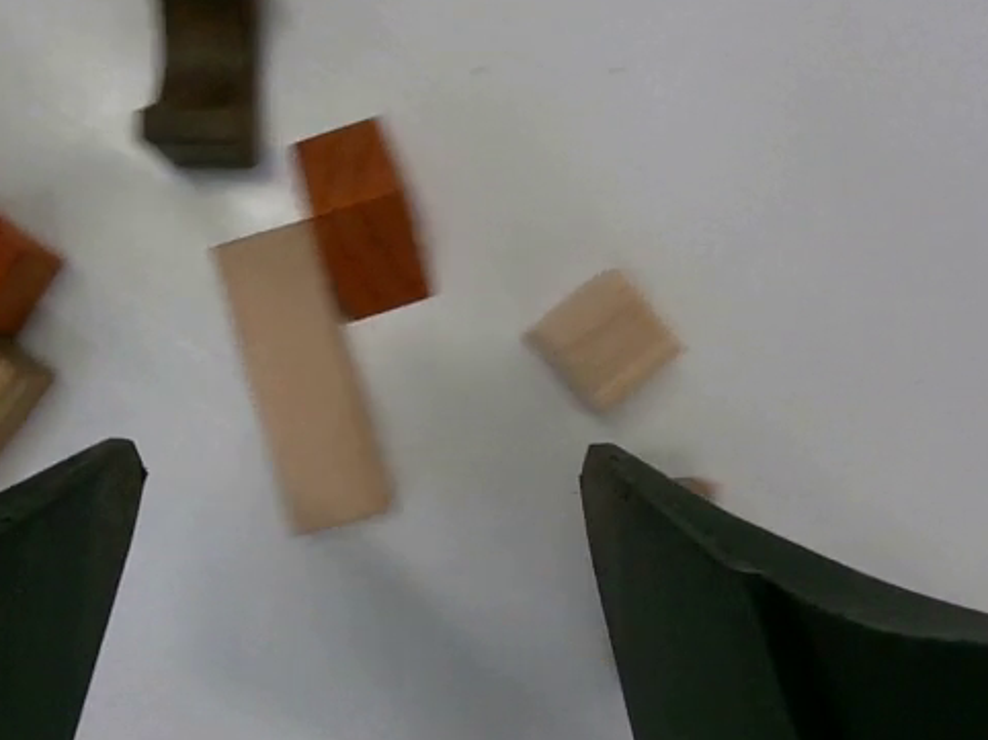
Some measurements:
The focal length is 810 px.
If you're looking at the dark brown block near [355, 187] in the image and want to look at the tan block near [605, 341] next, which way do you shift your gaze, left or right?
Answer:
right
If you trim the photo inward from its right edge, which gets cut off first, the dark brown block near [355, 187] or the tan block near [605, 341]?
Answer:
the tan block
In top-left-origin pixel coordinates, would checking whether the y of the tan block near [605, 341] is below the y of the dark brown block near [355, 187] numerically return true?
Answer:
no
